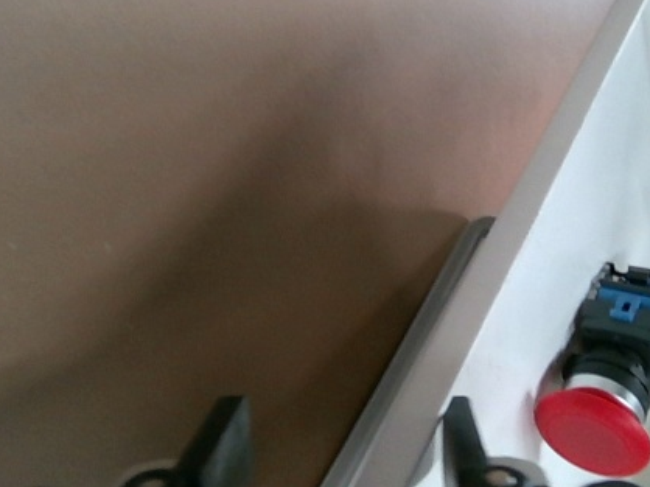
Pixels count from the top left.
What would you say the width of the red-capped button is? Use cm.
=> 4.0
